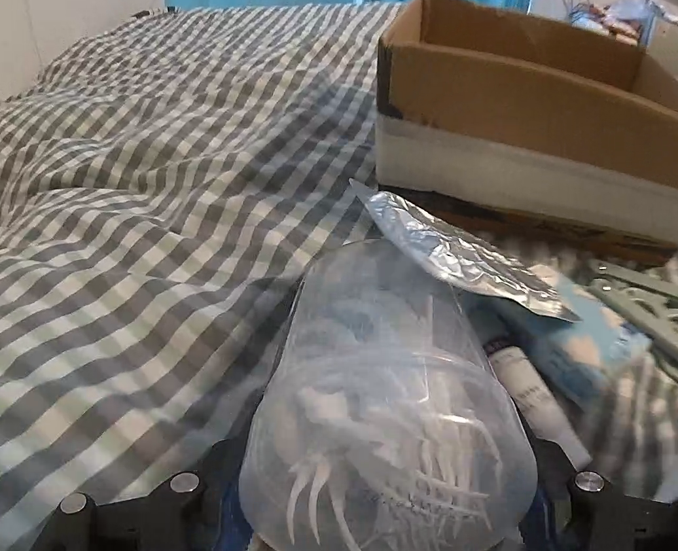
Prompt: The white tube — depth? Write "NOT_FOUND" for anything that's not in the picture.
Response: approximately 13.7 centimeters

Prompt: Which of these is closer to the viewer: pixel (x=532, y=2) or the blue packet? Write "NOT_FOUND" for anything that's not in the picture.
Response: the blue packet

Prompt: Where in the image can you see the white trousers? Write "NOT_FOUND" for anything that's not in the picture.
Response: NOT_FOUND

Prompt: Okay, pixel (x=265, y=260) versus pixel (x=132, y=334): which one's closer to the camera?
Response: pixel (x=132, y=334)

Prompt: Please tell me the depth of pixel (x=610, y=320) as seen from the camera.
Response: approximately 15.0 centimeters

